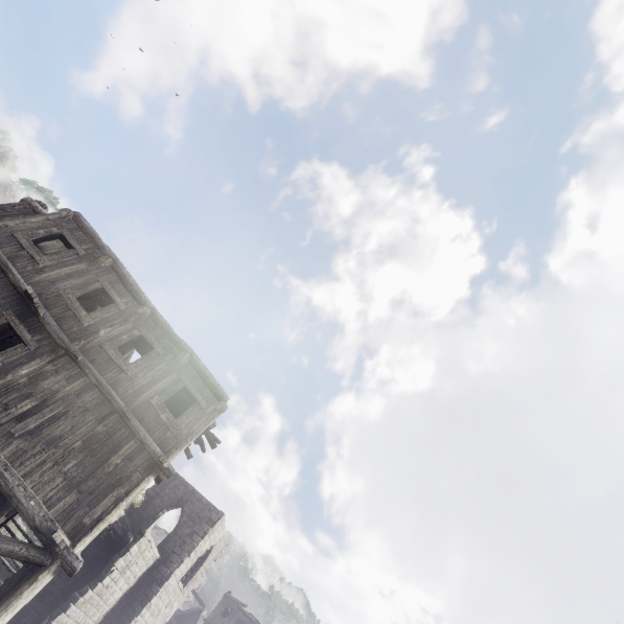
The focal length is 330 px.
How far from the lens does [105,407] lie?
9911 millimetres

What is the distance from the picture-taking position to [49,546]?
798cm

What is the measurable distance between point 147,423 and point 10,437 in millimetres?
3227

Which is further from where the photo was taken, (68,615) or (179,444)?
(68,615)

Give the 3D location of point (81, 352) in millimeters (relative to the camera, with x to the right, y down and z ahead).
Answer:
(-7229, 1271, 10227)

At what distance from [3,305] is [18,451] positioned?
13.7 ft

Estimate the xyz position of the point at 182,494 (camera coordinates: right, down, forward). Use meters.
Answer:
(-10.39, 14.33, 25.89)

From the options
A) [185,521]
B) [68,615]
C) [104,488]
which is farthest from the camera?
[185,521]

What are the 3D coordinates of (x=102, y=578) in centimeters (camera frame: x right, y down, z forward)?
(-1143, 1437, 1774)

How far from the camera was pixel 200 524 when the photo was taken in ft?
80.1

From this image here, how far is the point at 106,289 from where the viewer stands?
11.5 meters

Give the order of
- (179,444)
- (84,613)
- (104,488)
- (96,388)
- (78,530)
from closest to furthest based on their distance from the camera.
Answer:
(78,530) → (104,488) → (96,388) → (179,444) → (84,613)

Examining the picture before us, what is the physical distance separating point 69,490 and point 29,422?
2.07 metres

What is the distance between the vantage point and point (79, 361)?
998 centimetres

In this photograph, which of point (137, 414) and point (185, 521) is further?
point (185, 521)

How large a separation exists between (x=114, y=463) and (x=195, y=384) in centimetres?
334

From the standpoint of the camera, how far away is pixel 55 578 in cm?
1945

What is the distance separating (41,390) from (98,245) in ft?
17.8

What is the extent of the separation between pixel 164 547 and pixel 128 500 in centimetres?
1844

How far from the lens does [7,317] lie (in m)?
9.43

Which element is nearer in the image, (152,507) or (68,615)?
(68,615)

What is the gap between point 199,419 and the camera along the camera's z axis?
11367mm

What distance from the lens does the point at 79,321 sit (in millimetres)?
10584
